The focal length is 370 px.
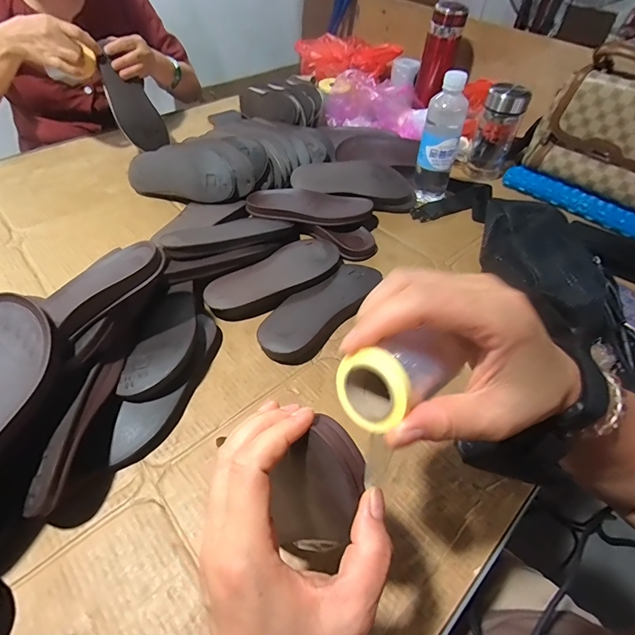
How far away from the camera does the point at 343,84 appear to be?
789 mm

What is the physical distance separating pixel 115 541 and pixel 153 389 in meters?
0.133

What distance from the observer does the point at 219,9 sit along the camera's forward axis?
192.0 centimetres

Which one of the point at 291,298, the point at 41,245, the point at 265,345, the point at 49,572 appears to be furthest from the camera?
the point at 41,245

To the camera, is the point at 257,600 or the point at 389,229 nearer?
the point at 257,600

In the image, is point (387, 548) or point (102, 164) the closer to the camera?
point (387, 548)

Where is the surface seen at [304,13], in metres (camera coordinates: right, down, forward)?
(-0.068, -1.605, 1.947)

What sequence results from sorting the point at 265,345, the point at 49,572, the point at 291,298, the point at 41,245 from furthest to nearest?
the point at 41,245 → the point at 291,298 → the point at 265,345 → the point at 49,572

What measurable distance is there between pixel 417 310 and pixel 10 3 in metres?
1.059

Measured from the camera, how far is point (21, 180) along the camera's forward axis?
69.5 cm

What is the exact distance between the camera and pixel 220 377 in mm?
437

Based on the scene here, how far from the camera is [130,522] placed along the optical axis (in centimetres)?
33.5

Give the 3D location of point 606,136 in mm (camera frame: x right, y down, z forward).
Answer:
(492, -309, 630)

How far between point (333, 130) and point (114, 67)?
431 mm

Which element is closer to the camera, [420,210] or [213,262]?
[213,262]

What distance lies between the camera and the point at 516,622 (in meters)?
0.357

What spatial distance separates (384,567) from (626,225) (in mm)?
731

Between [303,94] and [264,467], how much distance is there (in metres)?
0.825

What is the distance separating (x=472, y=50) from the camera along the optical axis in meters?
0.834

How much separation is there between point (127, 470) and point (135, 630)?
127 millimetres

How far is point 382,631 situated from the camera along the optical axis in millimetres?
294

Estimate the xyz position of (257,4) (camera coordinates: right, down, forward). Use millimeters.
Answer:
(-312, -1629, 1915)

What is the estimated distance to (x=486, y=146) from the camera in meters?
0.764
